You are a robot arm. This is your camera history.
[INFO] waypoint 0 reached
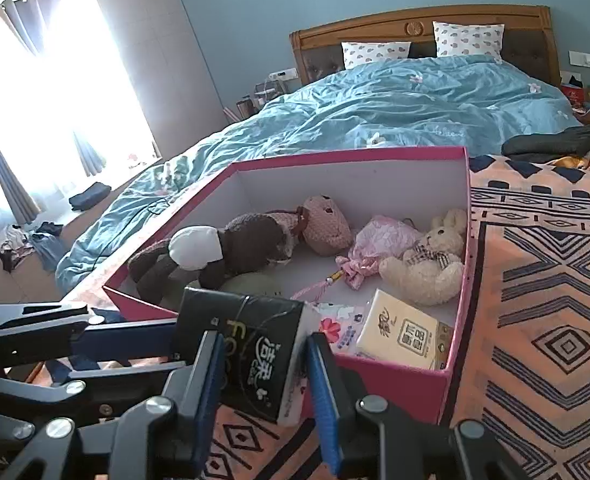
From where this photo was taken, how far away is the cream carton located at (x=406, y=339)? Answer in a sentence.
The camera is separated from the cream carton located at (x=406, y=339) by 8.4 inches.
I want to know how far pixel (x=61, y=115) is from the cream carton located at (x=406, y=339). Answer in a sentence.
The segment joining pixel (x=61, y=115) and the cream carton located at (x=406, y=339) has a length of 101.7 inches.
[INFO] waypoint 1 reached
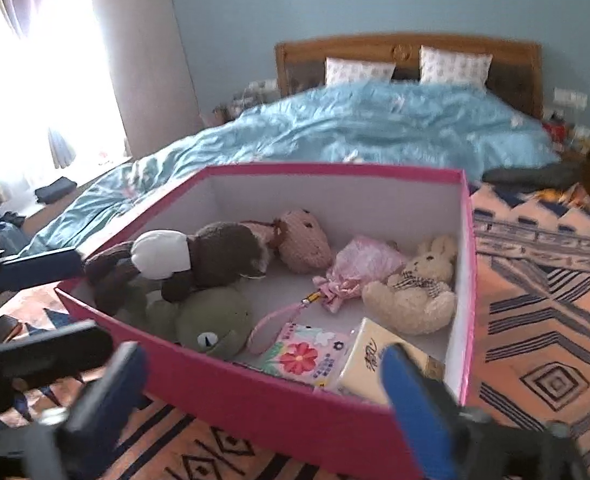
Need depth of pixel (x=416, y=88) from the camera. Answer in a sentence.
Looking through the camera, pixel (x=416, y=88) is about 58.1 inches away.
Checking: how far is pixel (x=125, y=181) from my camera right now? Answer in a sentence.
Seen from the camera, pixel (x=125, y=181) lies at a depth of 43.4 inches.
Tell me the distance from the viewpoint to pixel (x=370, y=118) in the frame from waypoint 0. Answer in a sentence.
Along the camera's viewing axis, pixel (x=370, y=118) in the frame from waypoint 0 is 37.7 inches out.
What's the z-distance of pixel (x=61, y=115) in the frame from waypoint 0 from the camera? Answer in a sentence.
Pixel (x=61, y=115) in the frame from waypoint 0 sits 72.7 inches from the camera.
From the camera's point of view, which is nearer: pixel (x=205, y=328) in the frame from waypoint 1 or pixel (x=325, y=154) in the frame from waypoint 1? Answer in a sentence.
Checking pixel (x=205, y=328) in the frame from waypoint 1 against pixel (x=325, y=154) in the frame from waypoint 1, the one with less depth is pixel (x=205, y=328) in the frame from waypoint 1.
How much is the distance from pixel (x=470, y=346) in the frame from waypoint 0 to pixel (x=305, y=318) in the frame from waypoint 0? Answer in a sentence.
A straight line from pixel (x=470, y=346) in the frame from waypoint 0 to pixel (x=305, y=318) in the frame from waypoint 0 would be 7.5 inches long.
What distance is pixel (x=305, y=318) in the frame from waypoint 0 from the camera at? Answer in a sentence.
The distance from the camera to pixel (x=305, y=318) in the frame from waypoint 0 is 4.6 inches.
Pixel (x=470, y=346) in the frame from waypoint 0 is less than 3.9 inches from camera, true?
No.
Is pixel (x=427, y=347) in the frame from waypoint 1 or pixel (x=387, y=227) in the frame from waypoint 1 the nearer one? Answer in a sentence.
Between pixel (x=427, y=347) in the frame from waypoint 1 and pixel (x=387, y=227) in the frame from waypoint 1, the one that comes first in depth is pixel (x=427, y=347) in the frame from waypoint 1.
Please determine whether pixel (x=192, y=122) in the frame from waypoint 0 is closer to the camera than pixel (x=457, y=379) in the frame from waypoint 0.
No.
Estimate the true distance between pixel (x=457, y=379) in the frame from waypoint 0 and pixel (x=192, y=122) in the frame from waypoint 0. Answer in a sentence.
From pixel (x=457, y=379) in the frame from waypoint 0 to pixel (x=192, y=122) in the frame from waypoint 0 it is 109.0 inches.
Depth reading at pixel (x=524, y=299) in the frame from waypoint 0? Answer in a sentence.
Looking through the camera, pixel (x=524, y=299) in the frame from waypoint 0 is about 9.6 inches away.
